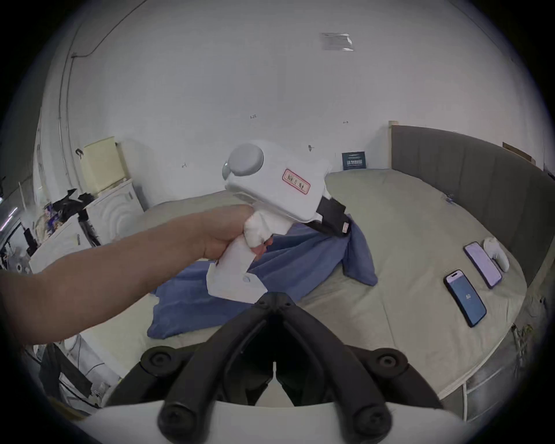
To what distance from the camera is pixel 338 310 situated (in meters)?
0.272

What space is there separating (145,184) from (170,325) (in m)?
1.553

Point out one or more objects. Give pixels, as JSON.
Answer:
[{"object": "shirt", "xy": [294, 263]}]

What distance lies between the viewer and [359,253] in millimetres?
294

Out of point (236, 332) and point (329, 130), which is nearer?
point (236, 332)

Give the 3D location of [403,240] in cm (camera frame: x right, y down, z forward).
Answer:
(35.1, 5.2, 37.1)

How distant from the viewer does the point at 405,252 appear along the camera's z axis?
1.104 ft

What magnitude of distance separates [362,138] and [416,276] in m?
1.025

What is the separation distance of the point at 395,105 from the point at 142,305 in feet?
5.622

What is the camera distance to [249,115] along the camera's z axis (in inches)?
37.09

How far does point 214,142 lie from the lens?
1044mm

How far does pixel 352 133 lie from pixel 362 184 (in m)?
0.475

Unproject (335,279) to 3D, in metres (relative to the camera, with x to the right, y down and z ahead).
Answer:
(0.128, 0.128, 0.336)

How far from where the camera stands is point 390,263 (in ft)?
1.076

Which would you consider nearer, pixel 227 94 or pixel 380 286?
pixel 380 286

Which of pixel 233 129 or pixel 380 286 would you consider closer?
pixel 380 286

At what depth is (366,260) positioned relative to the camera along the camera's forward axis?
29.2 cm

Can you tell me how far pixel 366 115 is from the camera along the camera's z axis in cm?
86.6
